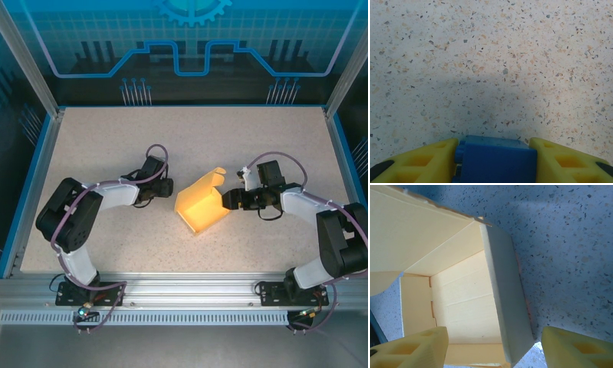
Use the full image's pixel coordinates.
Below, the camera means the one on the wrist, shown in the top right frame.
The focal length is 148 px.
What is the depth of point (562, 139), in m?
0.112
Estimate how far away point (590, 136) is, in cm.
11.5
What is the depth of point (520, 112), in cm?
11.2
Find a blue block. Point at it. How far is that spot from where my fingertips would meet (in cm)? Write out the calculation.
Where the fingertips would meet: pixel (493, 145), depth ≈ 9.3 cm
Blue block: pixel (497, 162), depth ≈ 7.6 cm
Ahead = object depth - fingertip depth = 7.6 - 9.3 = -1.7 cm
Right of the fingertips ≈ 0.2 cm
Down from the fingertips ≈ 0.2 cm
Straight-line distance = sqrt(ahead^2 + right^2 + down^2) = sqrt((-1.7)^2 + 0.2^2 + 0.2^2) = 1.7 cm
